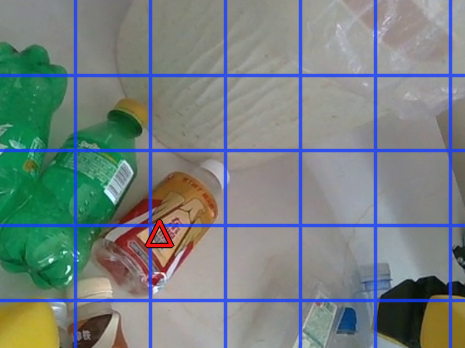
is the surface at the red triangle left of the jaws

Yep

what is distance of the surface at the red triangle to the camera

About 34.3 cm

